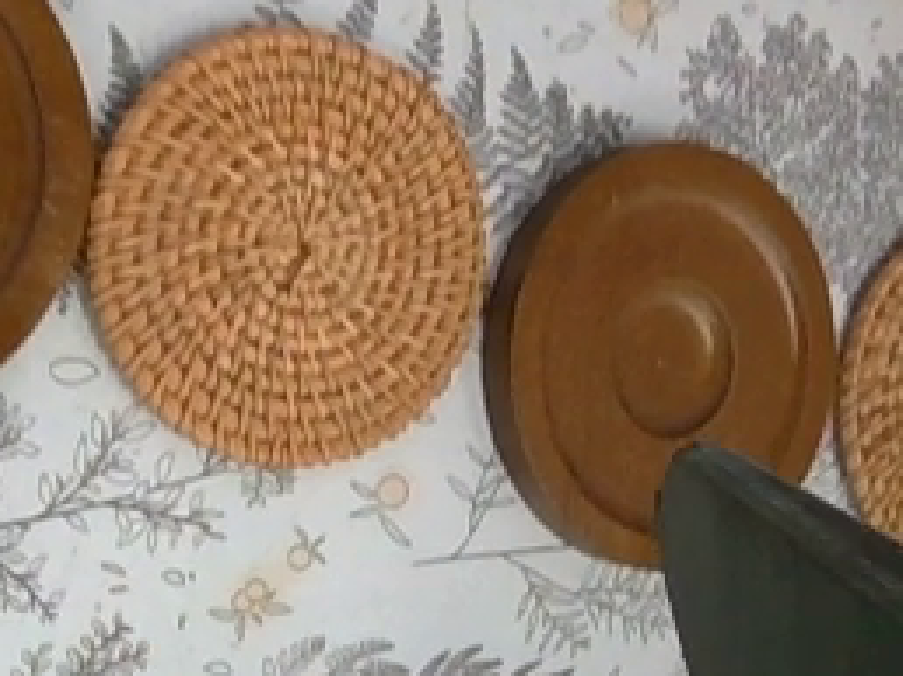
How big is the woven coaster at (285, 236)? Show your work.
True span ≈ 9.5 cm
Opposite edges: (287, 29), (287, 464)
Span in the image = 464 - 29 = 435 px
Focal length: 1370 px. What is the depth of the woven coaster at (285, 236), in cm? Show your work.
Depth = focal length * true span / span in the image = 1370 * 9.5 / 435 = 29.9 cm
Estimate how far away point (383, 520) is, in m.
0.318
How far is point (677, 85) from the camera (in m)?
0.358
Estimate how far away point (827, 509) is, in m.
0.122
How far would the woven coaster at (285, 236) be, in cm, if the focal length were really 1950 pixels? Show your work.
Depth = focal length * true span / span in the image = 1950 * 9.5 / 435 = 42.6 cm
